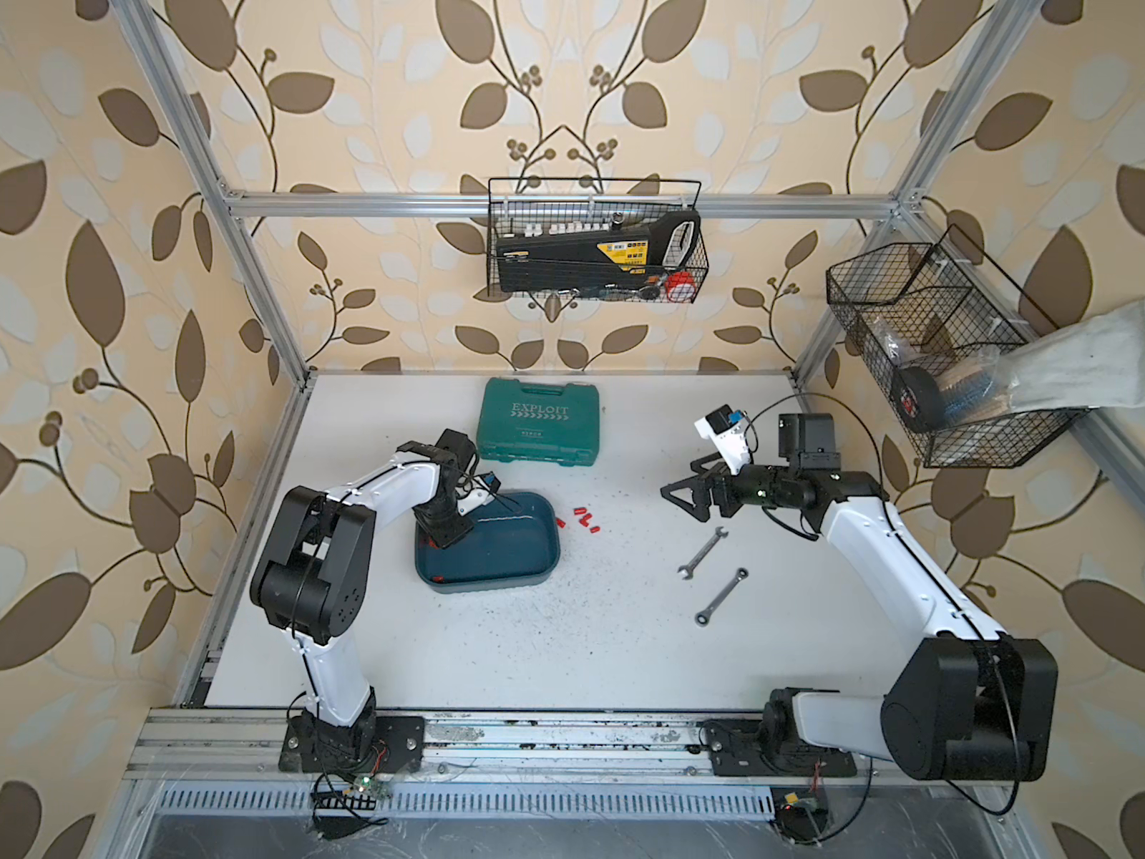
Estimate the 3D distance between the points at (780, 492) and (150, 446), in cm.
89.8
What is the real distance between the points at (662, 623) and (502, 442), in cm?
43.2
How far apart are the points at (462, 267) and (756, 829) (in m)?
1.002
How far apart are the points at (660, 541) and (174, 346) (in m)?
0.886
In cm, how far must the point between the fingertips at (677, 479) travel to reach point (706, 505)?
10.5
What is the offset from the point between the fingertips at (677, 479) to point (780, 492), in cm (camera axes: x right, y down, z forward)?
9.4, 0.3, -13.4
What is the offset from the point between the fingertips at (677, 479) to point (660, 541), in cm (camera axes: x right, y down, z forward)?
1.2, 12.9, 14.5
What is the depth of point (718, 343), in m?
1.200
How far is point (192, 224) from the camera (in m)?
0.884
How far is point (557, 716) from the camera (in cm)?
77.8
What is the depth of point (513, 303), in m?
1.120
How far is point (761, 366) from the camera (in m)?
1.255
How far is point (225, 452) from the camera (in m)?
0.981
